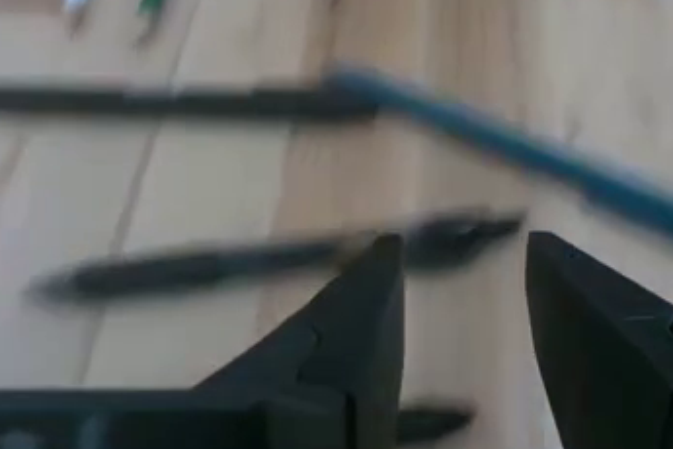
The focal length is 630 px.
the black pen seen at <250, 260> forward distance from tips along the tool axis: 6.3 centimetres
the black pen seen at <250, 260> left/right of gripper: left
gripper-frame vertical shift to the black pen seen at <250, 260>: 4.0 centimetres down
